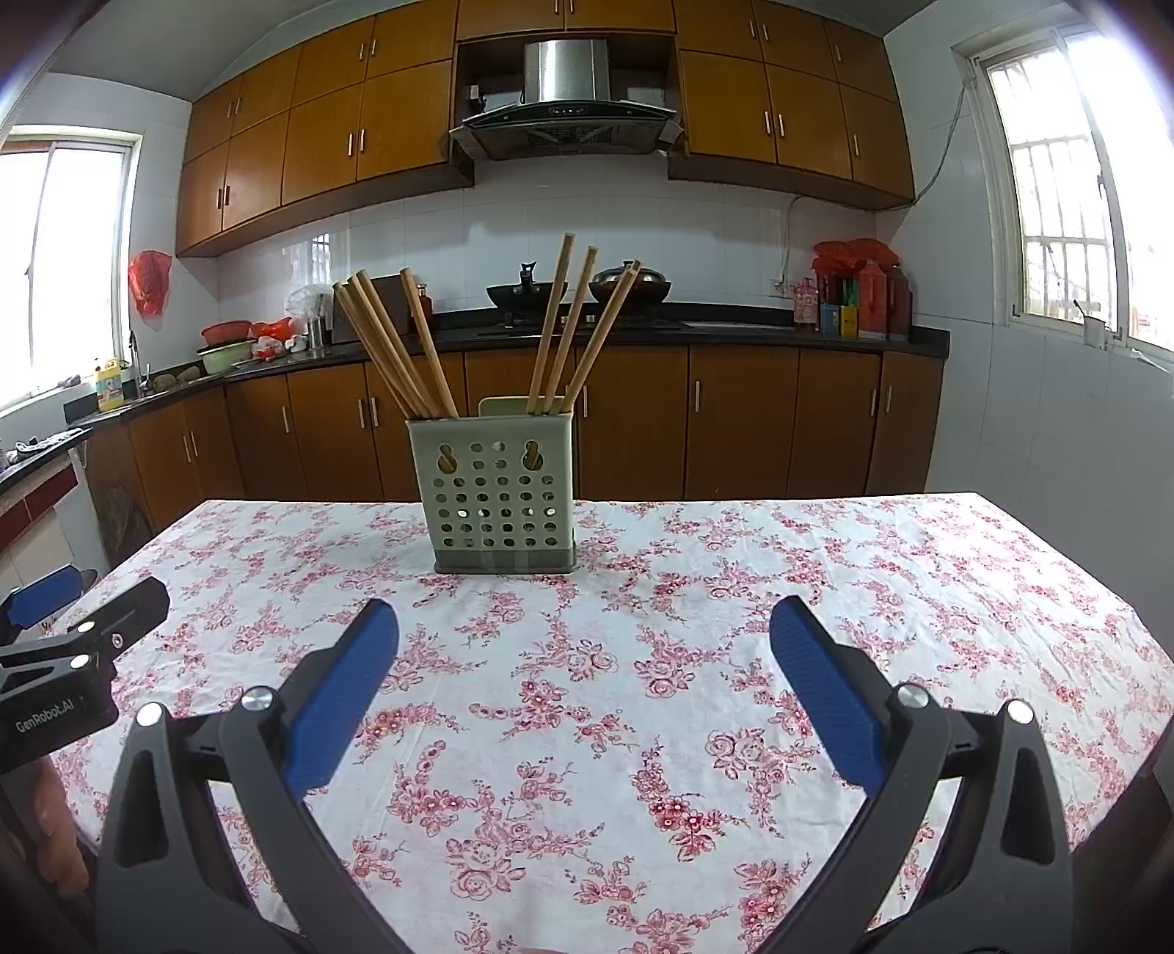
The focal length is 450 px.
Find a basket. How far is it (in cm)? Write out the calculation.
Pixel: (499, 514)
Edge pixels: (488, 398), (493, 572)
Span in the image = √((493 − 488)² + (572 − 398)²) = 174 px
Real span ≈ 15.4 cm
Depth = focal length × real span / span in the image = 450 × 15.4 / 174 = 39.8 cm
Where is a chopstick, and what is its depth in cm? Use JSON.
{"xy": [560, 365], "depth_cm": 30.7}
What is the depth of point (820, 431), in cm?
152.6
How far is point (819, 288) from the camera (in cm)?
175.9
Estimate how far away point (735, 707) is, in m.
0.239
